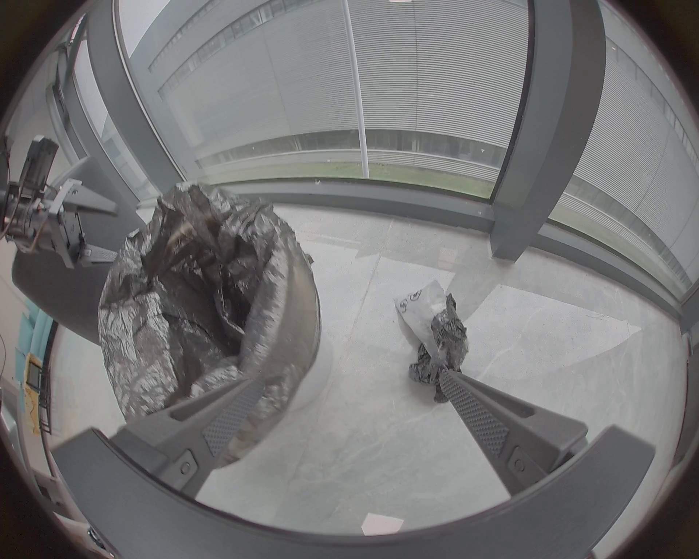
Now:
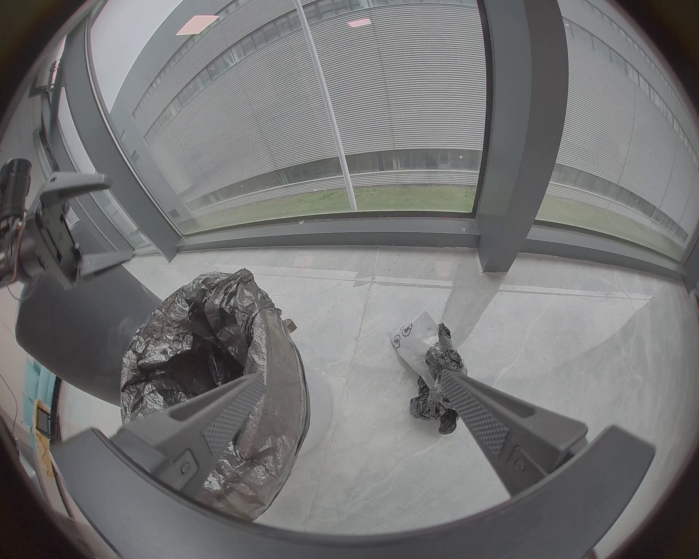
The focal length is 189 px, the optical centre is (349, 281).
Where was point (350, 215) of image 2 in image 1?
[369, 182]
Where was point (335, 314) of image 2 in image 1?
[342, 275]
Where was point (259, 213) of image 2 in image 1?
[274, 169]
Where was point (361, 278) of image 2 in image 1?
[372, 243]
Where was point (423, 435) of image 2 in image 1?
[417, 402]
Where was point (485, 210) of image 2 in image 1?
[503, 198]
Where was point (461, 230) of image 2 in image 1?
[477, 213]
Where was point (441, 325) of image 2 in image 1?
[449, 296]
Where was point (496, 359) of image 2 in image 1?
[495, 340]
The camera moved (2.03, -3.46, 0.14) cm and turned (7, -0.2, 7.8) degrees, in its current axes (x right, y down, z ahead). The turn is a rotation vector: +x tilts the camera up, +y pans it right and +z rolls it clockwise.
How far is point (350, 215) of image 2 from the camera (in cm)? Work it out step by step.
In image 1: (369, 182)
Lens distortion: small
Corrected for the turn = (369, 182) rotated by (-7, 0.2, -7.8) degrees = (357, 208)
Shift in x = 357 - 350 = 7 px, too small to triangulate
Depth by eye ~ 55.0 cm
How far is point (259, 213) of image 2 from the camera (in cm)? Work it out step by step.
In image 1: (274, 169)
Lens distortion: too large to triangulate
Depth by eye ~ 64.0 cm
